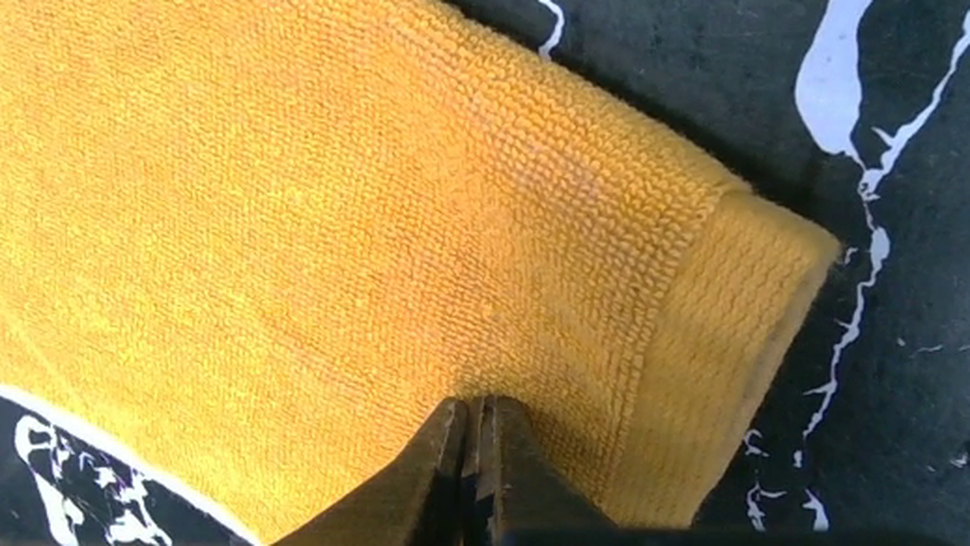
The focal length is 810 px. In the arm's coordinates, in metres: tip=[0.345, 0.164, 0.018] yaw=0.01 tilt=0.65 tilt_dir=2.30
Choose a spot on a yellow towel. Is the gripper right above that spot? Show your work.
Yellow towel: at (242, 202)
Spot straight below the gripper: (477, 404)
Offset right in the picture ≈ -0.048 m
Offset up in the picture ≈ 0.034 m
Picture right, in the arm's axes = (cos(yaw), sin(yaw)) = (cos(0.01), sin(0.01)) = (1.000, 0.010)
Picture up, in the arm's axes = (-sin(yaw), cos(yaw)) = (-0.010, 1.000)
Move = offset right × picture right + offset up × picture up = -0.048 × (1.000, 0.010) + 0.034 × (-0.010, 1.000) = (-0.048, 0.034) m
Goal = tip + move = (0.345, 0.164) + (-0.048, 0.034) = (0.297, 0.198) m
Distance to move = √((-0.048)² + 0.034²) = 0.059 m
Lined up (within 0.02 m)? 0.059 ≥ 0.02, so no
